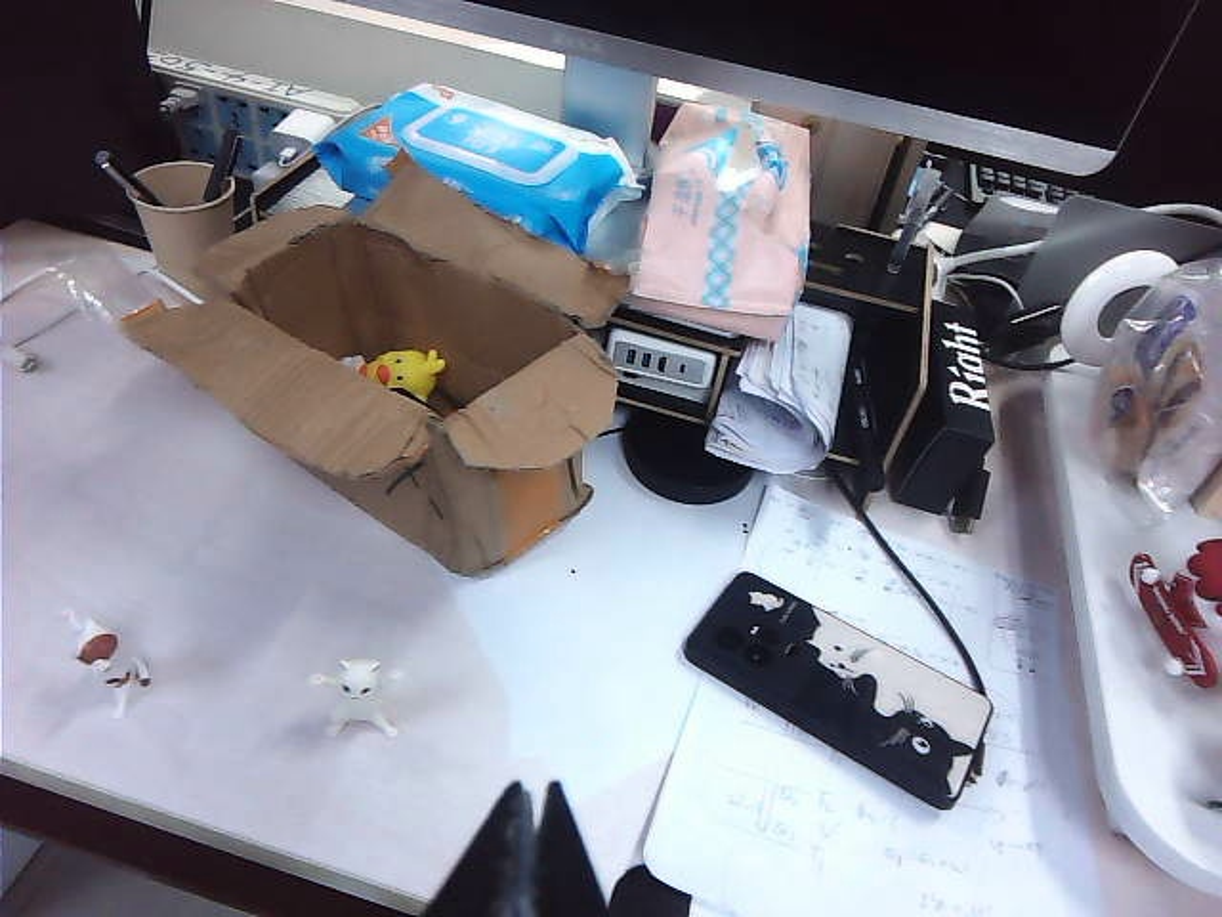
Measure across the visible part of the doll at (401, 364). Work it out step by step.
Physical size ~ 4.3 cm
Opposite edges: (380, 354), (436, 380)
Size in pixels = sqrt((436 - 380)**2 + (380 - 354)**2) = 62 px
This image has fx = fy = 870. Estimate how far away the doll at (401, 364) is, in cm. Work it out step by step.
Depth = focal length * physical size / size in pixels = 870 * 4.3 / 62 = 60.3 cm
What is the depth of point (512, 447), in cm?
44.0
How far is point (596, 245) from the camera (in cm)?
61.0
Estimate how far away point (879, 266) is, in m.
0.679
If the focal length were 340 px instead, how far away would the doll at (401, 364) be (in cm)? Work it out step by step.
Depth = focal length * physical size / size in pixels = 340 * 4.3 / 62 = 23.6 cm
